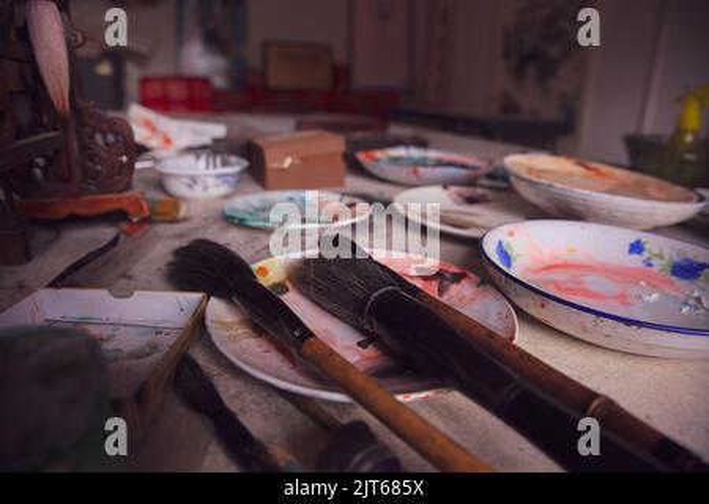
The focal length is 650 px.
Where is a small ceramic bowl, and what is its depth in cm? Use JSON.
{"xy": [599, 192], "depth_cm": 61.7}
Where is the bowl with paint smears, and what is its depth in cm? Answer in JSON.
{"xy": [347, 336], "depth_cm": 46.1}
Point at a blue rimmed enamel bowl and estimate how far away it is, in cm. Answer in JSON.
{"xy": [424, 166], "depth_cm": 82.7}
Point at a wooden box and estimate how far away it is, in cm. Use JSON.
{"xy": [300, 159], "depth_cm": 80.1}
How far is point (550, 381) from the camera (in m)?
0.383
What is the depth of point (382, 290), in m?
0.442
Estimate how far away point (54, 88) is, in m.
0.582
